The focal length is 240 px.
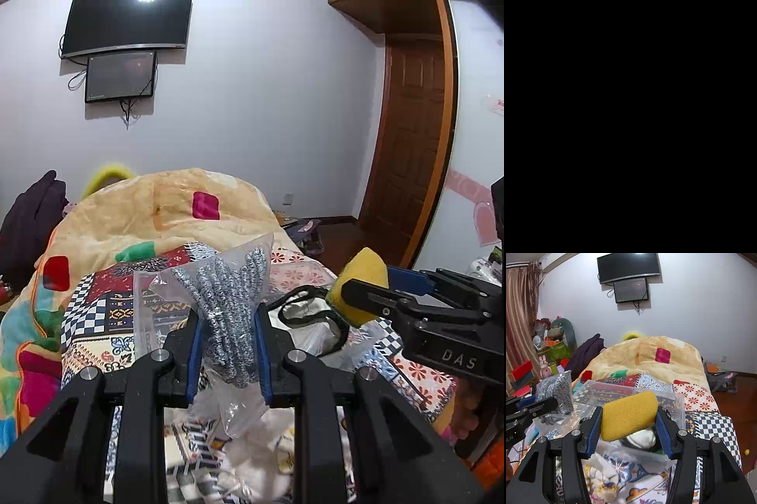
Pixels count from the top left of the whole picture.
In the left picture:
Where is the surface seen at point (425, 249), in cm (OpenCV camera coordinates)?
(98.7, -1.4, 108.8)

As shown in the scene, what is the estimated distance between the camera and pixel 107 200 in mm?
601

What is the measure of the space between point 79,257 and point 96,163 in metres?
0.982

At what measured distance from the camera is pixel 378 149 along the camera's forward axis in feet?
6.132

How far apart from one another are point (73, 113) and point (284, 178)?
5.031 ft

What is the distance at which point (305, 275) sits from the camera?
0.526 m

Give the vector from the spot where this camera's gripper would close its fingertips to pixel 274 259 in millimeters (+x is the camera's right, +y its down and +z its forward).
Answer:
(70, -16, 469)

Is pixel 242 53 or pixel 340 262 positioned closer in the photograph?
pixel 242 53

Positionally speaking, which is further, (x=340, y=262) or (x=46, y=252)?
(x=340, y=262)

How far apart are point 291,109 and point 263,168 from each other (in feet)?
1.621

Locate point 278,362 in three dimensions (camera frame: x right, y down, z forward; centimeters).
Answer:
(1.0, 3.9, 7.8)

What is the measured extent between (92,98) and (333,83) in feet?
5.602

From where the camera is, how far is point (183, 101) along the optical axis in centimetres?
116.1

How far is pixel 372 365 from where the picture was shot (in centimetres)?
27.9

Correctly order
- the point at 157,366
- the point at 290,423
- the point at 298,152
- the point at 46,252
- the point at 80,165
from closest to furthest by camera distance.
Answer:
the point at 157,366 < the point at 290,423 < the point at 46,252 < the point at 80,165 < the point at 298,152

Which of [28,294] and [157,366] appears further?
[28,294]

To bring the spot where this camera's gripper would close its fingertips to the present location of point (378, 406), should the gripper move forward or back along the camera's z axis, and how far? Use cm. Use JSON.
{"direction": "back", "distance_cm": 7.8}

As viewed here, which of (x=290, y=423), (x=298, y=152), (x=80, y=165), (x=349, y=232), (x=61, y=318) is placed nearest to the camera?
(x=290, y=423)

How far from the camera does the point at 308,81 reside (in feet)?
4.544

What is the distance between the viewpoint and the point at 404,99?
143.7 centimetres

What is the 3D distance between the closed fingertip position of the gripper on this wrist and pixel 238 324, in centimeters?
1.5

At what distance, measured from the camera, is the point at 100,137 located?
3.462ft

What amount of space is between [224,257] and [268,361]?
2.61 inches

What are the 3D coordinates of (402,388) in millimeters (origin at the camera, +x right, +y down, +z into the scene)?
(214, 187, 242)

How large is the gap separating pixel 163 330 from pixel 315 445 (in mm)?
270

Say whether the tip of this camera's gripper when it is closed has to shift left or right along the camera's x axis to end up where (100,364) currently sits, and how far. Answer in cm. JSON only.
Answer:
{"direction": "left", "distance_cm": 15.5}

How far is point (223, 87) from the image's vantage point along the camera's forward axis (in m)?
1.207
